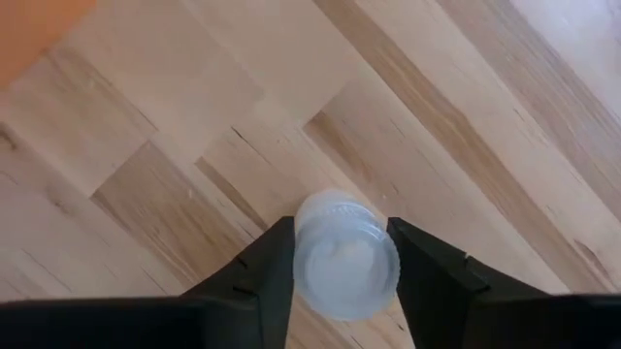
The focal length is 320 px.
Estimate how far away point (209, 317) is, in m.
0.038
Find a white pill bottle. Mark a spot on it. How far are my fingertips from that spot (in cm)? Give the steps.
Where the fingertips would meet: at (344, 229), depth: about 10.9 cm
White pill bottle: at (345, 254), depth: about 8.8 cm
Forward = object depth - fingertip depth = 8.8 - 10.9 = -2.1 cm
Right of the fingertips: about -0.2 cm
Down from the fingertips: about 0.3 cm
Straight-line distance = sqrt(forward^2 + right^2 + down^2) = sqrt((-2.1)^2 + (-0.2)^2 + 0.3^2) = 2.1 cm
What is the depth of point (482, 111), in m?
0.151
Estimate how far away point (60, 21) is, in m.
0.133
